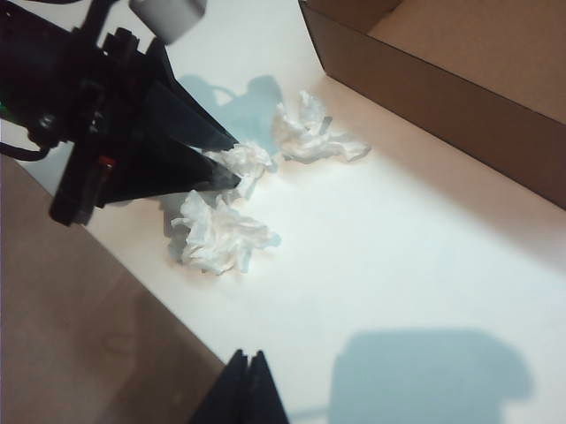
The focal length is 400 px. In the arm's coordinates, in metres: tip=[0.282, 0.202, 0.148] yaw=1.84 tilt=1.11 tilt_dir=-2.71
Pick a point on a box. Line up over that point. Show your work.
Box: at (472, 71)
Spot straight below the gripper: (352, 411)
Offset right in the picture ≈ 0.092 m
Offset up in the picture ≈ 0.195 m
Picture right, in the arm's axes = (cos(yaw), sin(yaw)) = (cos(1.84), sin(1.84)) = (-0.266, 0.964)
Picture up, in the arm's axes = (-sin(yaw), cos(yaw)) = (-0.964, -0.266)
Move = offset right × picture right + offset up × picture up = 0.092 × (-0.266, 0.964) + 0.195 × (-0.964, -0.266) = (-0.212, 0.037) m
New position = tip + move = (0.282, 0.202) + (-0.212, 0.037) = (0.070, 0.239) m
Distance to move = √((-0.212)² + 0.037²) = 0.215 m
Lined up already (within 0.02 m)? 0.215 ≥ 0.02, so no
